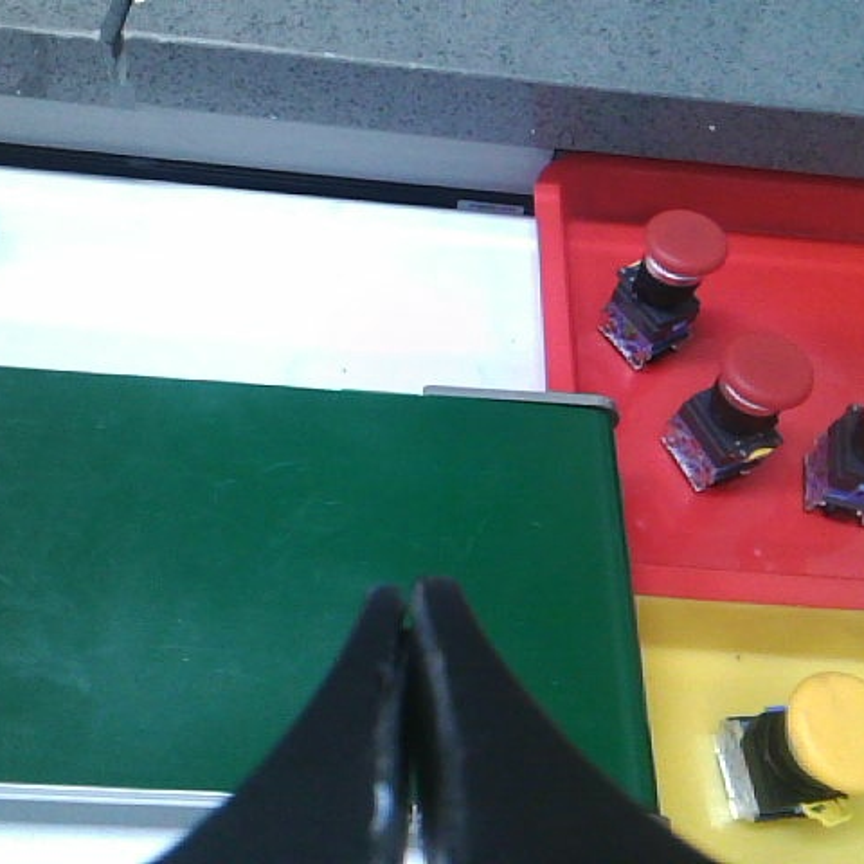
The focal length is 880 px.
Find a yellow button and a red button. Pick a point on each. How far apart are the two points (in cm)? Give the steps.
Yellow button: at (846, 733), depth ≈ 28.3 cm
Red button: at (765, 373), depth ≈ 35.8 cm
Difference across the image ≈ 11.7 cm
Depth difference = 35.8 − 28.3 = 7.5 cm
Total distance = √(difference across the image² + depth difference²) = √(11.7² + 7.5²) = 13.9 cm
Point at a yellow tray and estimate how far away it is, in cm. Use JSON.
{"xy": [719, 657], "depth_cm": 37.1}
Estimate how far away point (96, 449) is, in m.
0.323
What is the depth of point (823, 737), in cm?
28.1
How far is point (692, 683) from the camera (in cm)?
36.5
